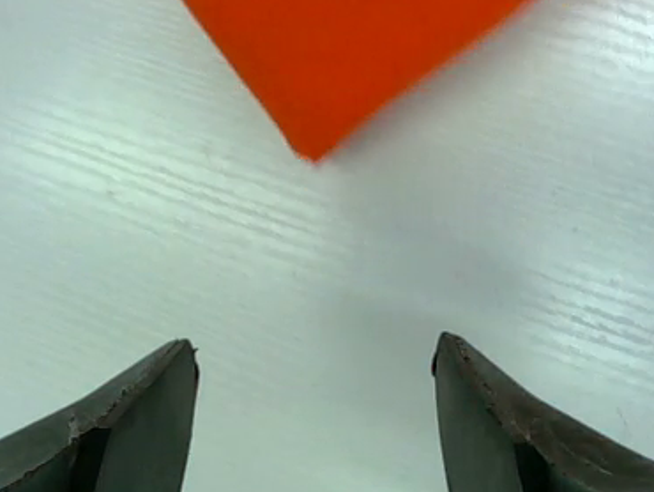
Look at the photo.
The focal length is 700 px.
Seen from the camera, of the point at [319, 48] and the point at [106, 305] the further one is the point at [106, 305].
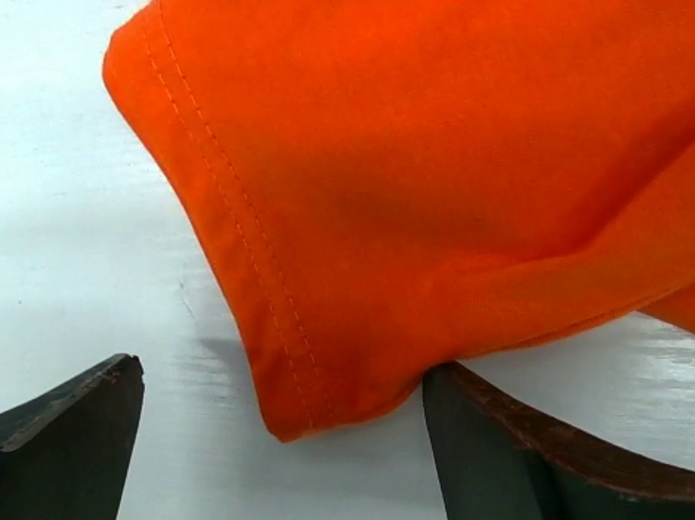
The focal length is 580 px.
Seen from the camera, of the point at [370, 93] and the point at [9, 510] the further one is the point at [370, 93].
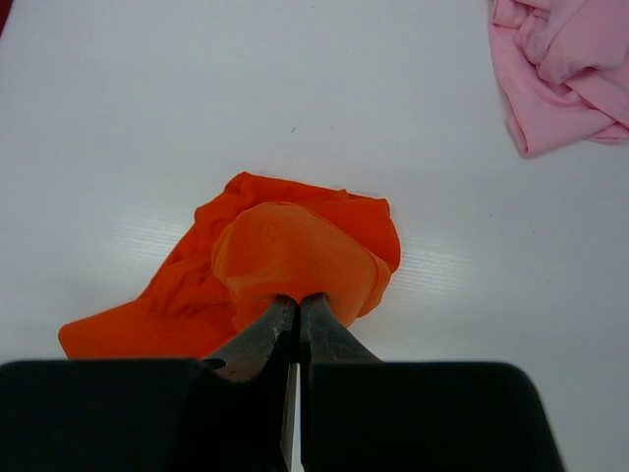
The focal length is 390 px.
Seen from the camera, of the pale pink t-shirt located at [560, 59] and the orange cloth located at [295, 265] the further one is the pale pink t-shirt.
